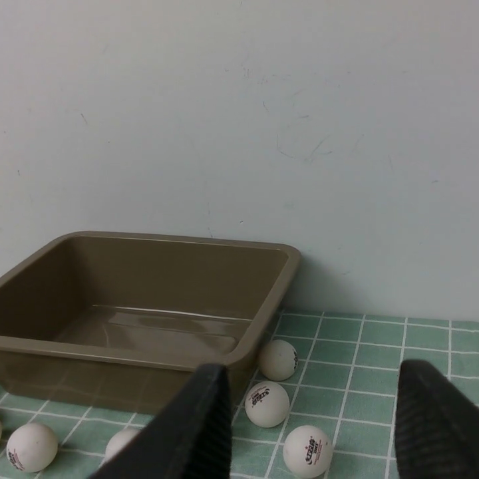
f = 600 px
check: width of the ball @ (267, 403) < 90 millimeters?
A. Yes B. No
A.

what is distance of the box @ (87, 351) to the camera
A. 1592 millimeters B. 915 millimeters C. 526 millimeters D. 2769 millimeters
C.

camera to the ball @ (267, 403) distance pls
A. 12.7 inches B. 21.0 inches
B.

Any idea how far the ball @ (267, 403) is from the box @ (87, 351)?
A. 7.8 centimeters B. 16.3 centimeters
B.

